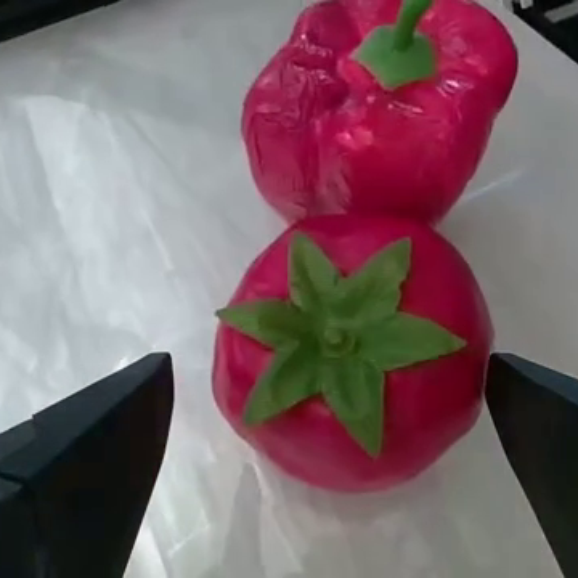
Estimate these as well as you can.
Question: Along the line the hand is pointing, how far ahead of the fingertips does the red pepper at (x=374, y=101) lie? (Unit: millimeters)
Answer: The red pepper at (x=374, y=101) is 36 mm ahead.

Question: What's the camera depth reading for the red tomato at (x=435, y=387)? (Unit: millimeters)
Answer: Estimated at 103 mm.

Question: Say the move that gets the fingers lined up with the green stem at (x=403, y=45). (Unit: millimeters)
Answer: The offset is 19 mm to the right and 70 mm up.

Question: What forward advance puts the fingertips level with the green stem at (x=403, y=45)? (Unit: millimeters)
Answer: Approximately 46 mm.

Question: Please say if the red tomato at (x=435, y=387) is on the left or right of the tool.
Answer: I'd say right.

